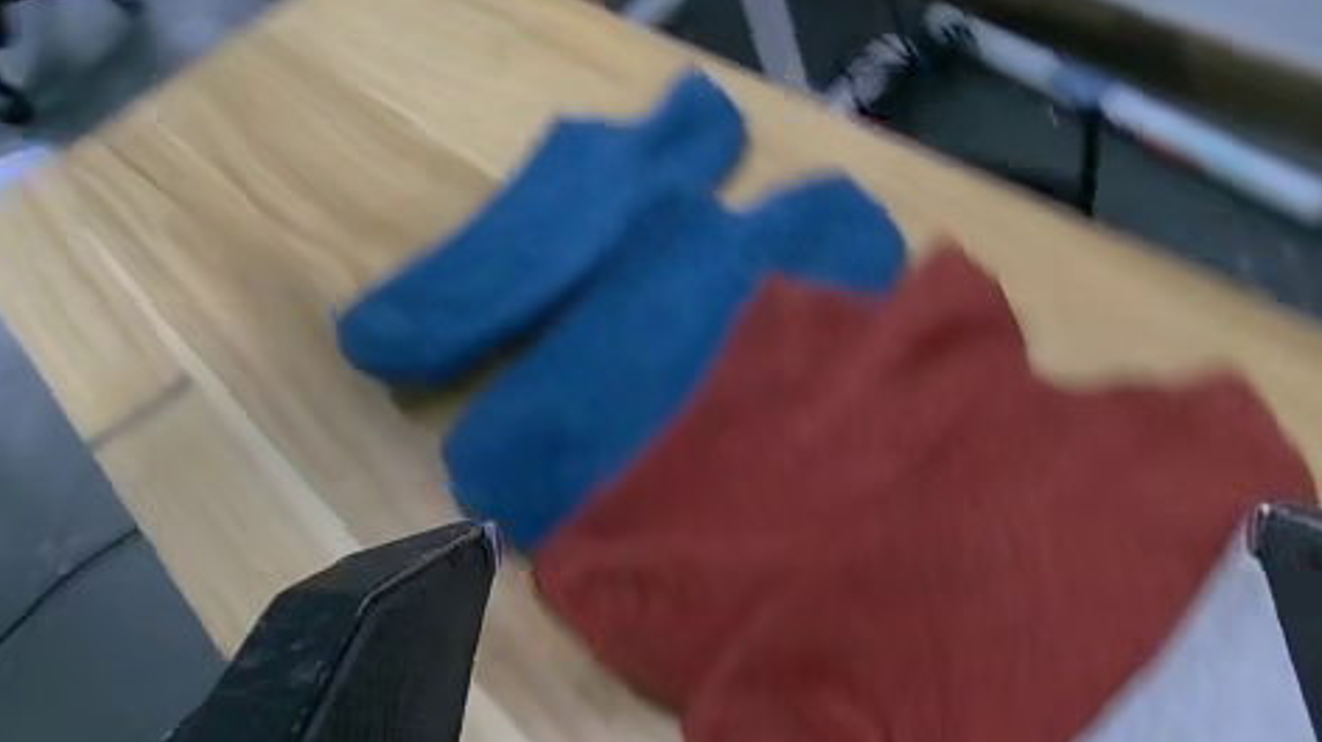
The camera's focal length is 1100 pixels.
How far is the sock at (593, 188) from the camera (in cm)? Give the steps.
Physical size: about 17.7 cm
Edges: (357, 368), (721, 92)
Apparent size = sqrt((721 - 357)^2 + (368 - 92)^2) = 457 px
Distance from the camera = focal length * physical size / apparent size = 1100 * 17.7 / 457 = 42.6 cm
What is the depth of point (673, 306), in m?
0.378
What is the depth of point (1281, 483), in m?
0.286
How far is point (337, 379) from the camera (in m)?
0.415
